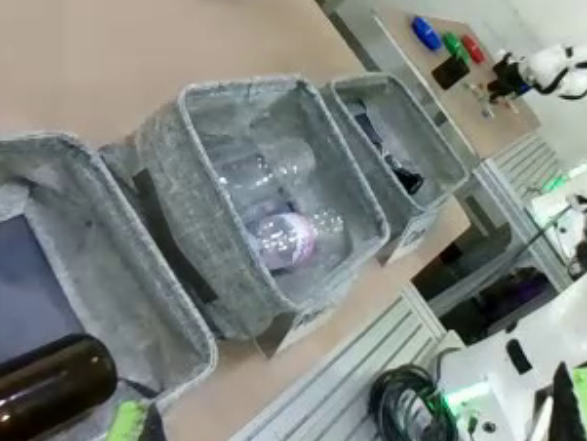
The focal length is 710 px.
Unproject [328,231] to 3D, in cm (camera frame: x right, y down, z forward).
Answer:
(4.1, 1.3, 83.9)

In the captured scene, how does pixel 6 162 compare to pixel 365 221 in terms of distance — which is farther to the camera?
pixel 365 221

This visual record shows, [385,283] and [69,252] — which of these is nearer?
[69,252]

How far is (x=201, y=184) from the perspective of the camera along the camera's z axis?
585 millimetres

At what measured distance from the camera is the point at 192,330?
53.2 centimetres

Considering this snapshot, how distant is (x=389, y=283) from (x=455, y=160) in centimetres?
31.7

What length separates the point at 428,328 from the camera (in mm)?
1219

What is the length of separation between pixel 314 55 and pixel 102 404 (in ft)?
2.53

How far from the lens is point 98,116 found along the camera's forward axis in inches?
26.92

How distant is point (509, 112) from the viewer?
2558mm

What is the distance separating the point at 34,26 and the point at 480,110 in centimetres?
184.7

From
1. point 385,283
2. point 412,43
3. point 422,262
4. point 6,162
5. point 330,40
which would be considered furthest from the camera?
point 412,43

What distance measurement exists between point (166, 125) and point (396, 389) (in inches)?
22.92

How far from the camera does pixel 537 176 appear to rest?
2.37 m

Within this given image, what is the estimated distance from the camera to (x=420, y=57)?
6.974ft

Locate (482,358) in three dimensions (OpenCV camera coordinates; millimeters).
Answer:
(296, 217, 1072)

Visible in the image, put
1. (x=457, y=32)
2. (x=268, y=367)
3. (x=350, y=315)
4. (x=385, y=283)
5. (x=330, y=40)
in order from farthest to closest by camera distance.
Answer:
(x=457, y=32) > (x=330, y=40) > (x=385, y=283) > (x=350, y=315) > (x=268, y=367)

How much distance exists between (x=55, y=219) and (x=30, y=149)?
68 mm

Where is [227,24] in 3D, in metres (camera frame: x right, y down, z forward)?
(-0.095, -0.276, 0.971)

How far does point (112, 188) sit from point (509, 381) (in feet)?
2.42

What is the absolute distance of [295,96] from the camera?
0.82 metres

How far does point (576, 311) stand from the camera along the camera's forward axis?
38.80 inches

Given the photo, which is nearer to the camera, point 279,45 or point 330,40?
point 279,45
